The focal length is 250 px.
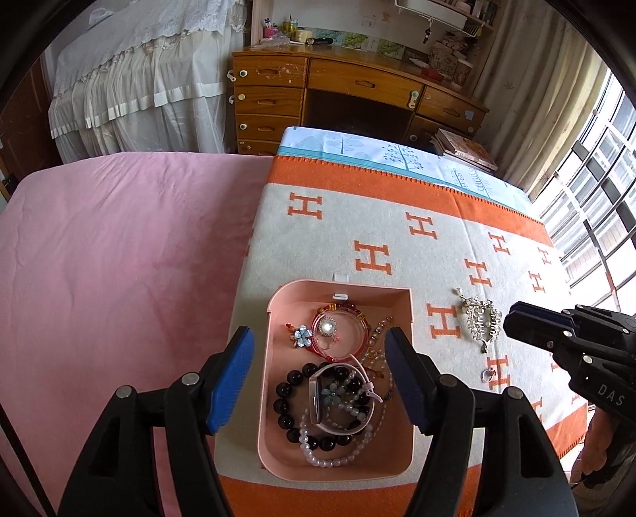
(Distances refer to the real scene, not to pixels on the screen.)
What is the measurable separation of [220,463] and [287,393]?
0.341 ft

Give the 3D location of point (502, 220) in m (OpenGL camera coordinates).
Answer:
(0.378, 0.099, -0.384)

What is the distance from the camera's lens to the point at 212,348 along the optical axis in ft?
1.113

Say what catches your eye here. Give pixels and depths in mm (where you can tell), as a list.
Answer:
- pearl strand [330, 457]
- small blue flower brooch [302, 335]: 225 mm
- pink-strapped watch [338, 402]: 193 mm
- black bead bracelet [285, 405]
- red bangle [340, 332]
- wooden desk [358, 84]: 803 mm

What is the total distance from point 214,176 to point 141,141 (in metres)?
0.938

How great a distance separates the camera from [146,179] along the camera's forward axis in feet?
1.636

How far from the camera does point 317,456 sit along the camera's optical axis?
6.98 inches

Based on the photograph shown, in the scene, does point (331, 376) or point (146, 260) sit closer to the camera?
point (331, 376)

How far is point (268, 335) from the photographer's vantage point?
0.628ft

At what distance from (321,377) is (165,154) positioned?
0.712 m

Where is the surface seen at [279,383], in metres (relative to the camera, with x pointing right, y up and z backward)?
(-0.034, -0.103, -0.204)

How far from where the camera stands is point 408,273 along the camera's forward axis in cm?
29.3

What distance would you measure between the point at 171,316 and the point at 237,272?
0.465 ft

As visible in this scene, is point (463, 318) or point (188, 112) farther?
point (188, 112)

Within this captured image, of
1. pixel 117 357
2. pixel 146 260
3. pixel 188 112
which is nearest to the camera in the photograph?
pixel 117 357

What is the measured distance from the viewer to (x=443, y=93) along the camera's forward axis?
74.5 centimetres

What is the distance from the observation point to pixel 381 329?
24.5cm

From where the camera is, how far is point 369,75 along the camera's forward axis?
76.1 cm
